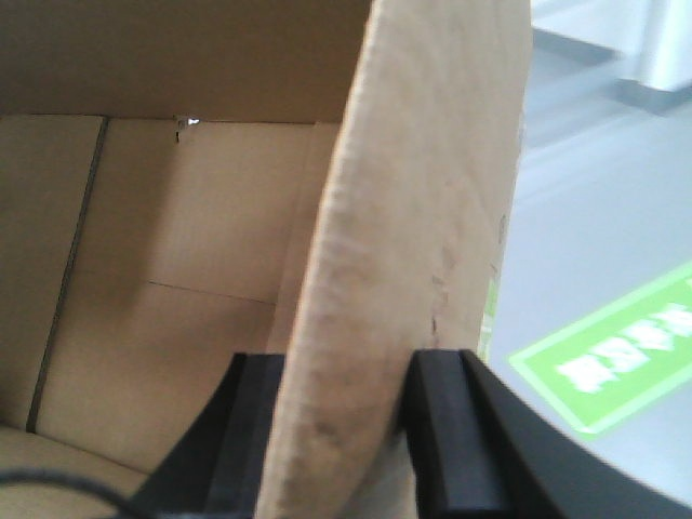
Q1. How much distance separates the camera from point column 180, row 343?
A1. Around 14.8 in

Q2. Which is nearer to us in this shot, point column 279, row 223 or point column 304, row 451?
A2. Point column 304, row 451

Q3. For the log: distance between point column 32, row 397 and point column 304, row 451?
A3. Around 16.0 in

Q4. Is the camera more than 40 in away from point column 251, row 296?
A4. No

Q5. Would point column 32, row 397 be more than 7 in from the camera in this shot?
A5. Yes

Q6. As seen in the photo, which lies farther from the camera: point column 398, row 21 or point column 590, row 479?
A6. Point column 398, row 21

